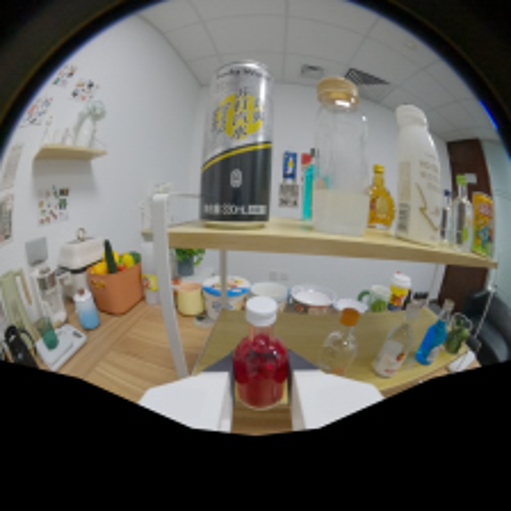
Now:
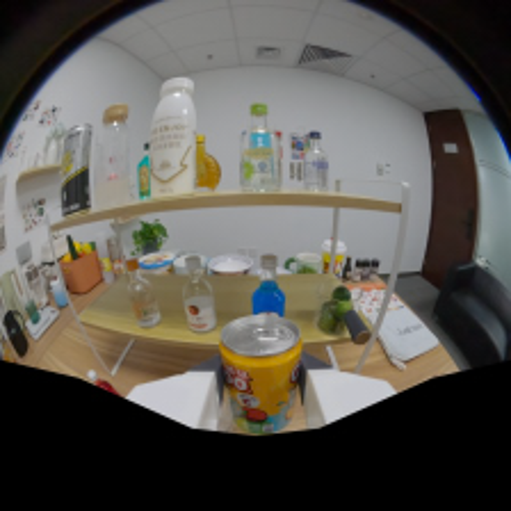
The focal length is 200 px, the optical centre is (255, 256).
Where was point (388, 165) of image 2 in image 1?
hidden
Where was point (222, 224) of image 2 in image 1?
hidden
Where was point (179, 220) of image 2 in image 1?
hidden
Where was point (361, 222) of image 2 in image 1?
hidden
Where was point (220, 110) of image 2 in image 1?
hidden
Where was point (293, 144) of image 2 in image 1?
hidden
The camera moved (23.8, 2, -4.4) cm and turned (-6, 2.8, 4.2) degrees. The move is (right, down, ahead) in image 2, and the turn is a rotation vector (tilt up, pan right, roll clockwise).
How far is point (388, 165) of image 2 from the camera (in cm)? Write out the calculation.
Same point in image 1: hidden, so can't triangulate
Depth by eye ~ 176.5 cm
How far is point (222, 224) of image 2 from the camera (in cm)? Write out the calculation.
Same point in image 1: hidden, so can't triangulate
Depth by eye ~ 201.5 cm
